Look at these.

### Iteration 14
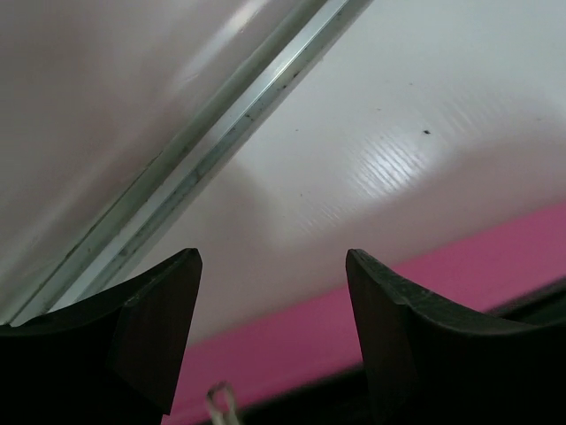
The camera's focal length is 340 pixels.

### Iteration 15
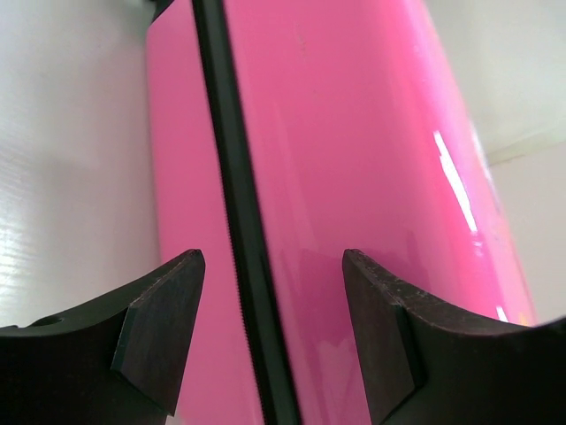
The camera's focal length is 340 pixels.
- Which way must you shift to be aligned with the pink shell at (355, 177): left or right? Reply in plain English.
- Right for the pink shell at (355, 177).
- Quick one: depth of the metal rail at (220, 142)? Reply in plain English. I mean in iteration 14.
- 22.6 cm, roughly.
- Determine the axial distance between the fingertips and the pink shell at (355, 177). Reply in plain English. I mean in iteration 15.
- It's 2.6 cm.
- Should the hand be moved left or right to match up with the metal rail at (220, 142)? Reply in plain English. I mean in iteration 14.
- My answer: left.
